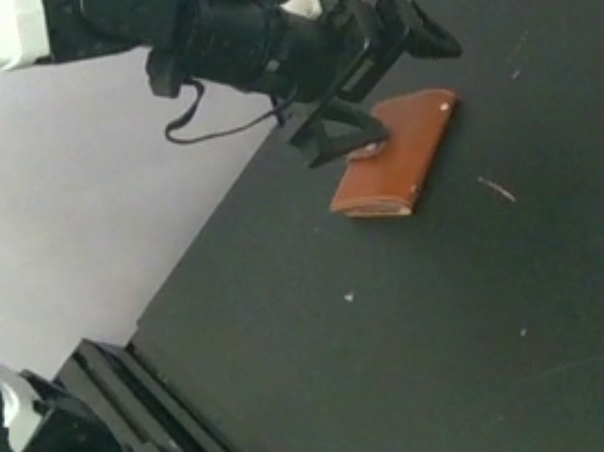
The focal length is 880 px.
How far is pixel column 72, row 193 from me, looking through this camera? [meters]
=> The camera is 0.838 meters from pixel column 72, row 193.
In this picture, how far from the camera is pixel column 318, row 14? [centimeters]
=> Approximately 57.8 centimeters.
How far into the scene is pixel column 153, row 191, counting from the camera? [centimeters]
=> About 87.4 centimeters.
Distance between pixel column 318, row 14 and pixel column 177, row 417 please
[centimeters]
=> It's about 32.5 centimeters.
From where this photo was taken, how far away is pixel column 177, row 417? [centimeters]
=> About 69.9 centimeters.
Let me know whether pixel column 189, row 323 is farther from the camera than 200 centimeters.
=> no
